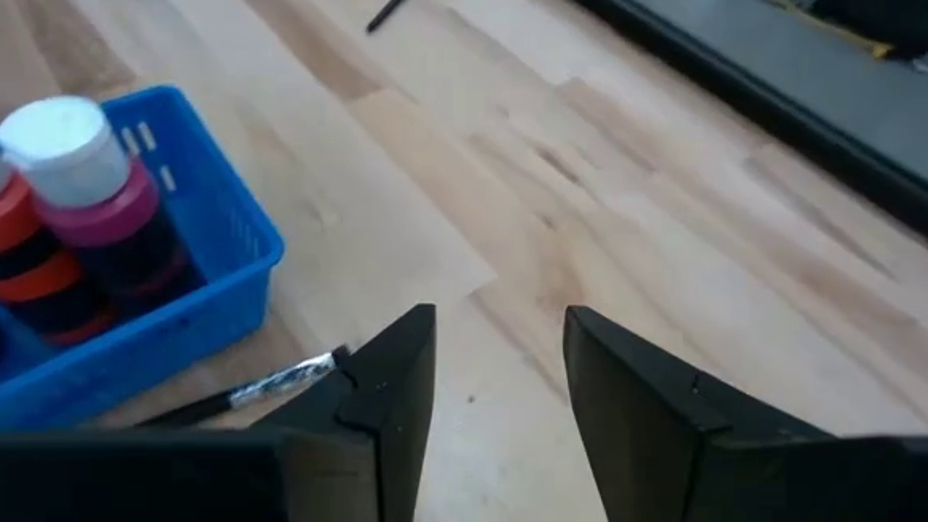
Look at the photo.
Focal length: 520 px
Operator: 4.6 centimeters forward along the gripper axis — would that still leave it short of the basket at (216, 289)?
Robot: Yep.
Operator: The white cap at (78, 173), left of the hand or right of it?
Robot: It's left for the white cap at (78, 173).
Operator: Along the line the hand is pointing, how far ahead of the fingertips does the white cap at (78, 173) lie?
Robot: Around 5.2 centimeters forward.
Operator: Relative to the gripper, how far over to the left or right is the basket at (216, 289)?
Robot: Maybe 9.0 centimeters left.
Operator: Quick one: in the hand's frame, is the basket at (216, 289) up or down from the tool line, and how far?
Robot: The gripper should go 2.1 centimeters down.
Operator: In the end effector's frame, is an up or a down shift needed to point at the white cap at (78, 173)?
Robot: It's up.
